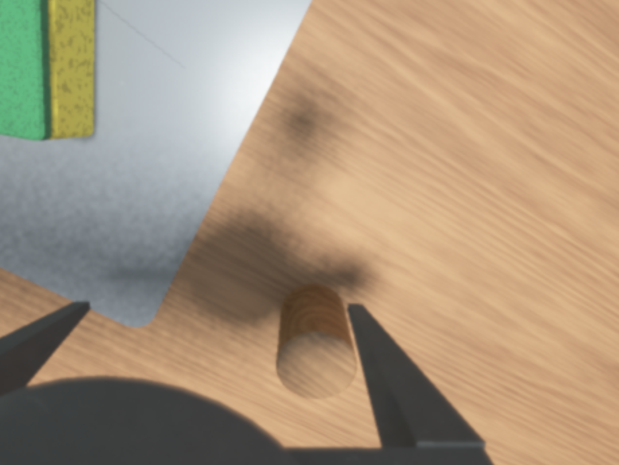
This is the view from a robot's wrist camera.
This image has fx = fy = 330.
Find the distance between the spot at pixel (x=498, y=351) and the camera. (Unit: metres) About 0.192 m
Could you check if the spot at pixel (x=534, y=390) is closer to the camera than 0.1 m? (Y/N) N
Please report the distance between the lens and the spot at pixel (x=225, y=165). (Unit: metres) About 0.152 m
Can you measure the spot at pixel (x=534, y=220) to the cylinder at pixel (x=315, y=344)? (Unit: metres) About 0.121 m
